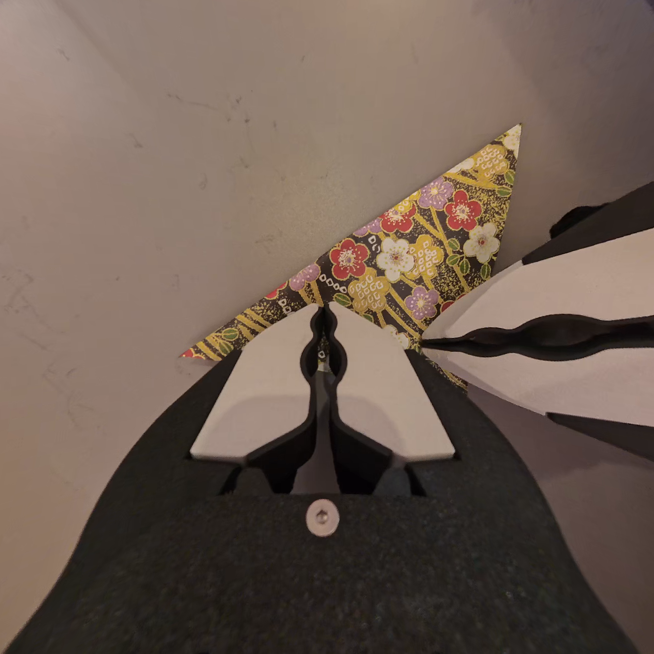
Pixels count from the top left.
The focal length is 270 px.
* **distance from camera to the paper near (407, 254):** 148 millimeters
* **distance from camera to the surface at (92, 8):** 139 millimeters
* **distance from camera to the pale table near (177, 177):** 142 millimeters
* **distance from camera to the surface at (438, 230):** 149 millimeters
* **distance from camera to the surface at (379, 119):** 148 millimeters
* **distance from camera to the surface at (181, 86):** 142 millimeters
